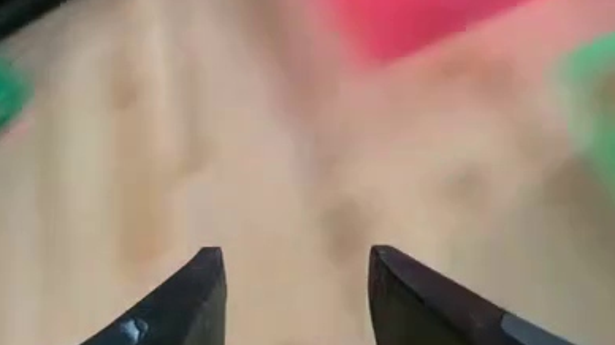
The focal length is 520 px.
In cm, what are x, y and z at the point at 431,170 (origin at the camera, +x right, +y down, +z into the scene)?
(6.5, -0.1, 28.3)

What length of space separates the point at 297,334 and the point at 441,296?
0.189 m

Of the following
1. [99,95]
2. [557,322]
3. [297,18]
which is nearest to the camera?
[557,322]

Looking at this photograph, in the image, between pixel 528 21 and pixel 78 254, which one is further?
pixel 78 254

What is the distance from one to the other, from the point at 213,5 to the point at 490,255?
29.7cm

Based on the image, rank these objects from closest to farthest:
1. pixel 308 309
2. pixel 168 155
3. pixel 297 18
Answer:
1. pixel 308 309
2. pixel 168 155
3. pixel 297 18

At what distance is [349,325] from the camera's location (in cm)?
25.4

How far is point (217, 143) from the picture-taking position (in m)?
0.344

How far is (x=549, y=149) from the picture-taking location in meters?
0.268

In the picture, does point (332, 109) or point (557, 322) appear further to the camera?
point (332, 109)

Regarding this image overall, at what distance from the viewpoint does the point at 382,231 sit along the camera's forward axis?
0.274m

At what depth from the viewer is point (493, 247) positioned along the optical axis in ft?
0.825

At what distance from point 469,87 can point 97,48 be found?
0.324m

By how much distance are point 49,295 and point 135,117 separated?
142 mm

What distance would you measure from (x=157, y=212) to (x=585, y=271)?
0.239 meters

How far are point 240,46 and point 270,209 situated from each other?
5.72 inches

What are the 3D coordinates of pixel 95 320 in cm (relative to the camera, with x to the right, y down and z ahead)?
(-13.0, 9.1, 30.4)

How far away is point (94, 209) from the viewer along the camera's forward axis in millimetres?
351

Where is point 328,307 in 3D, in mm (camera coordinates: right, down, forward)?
(10, 68, 262)

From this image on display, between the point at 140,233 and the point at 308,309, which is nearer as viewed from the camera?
the point at 308,309

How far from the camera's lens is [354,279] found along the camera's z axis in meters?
0.265

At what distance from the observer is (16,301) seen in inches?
13.07

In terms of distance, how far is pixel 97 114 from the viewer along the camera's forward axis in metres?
0.404
